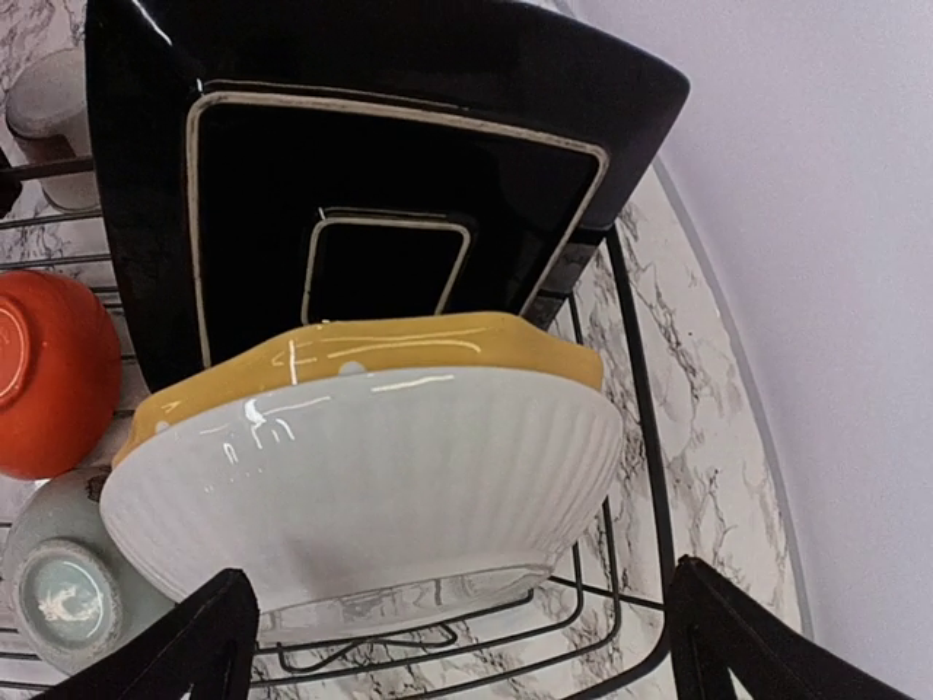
Input: If one arm comes in from the left edge of the photo and another from the right, which arm is farther from the cup, left or right?
A: left
B: right
Output: B: right
Input: Which vertical rule-of-thirds line is the cup farther from: right or left?
A: right
B: left
Output: A: right
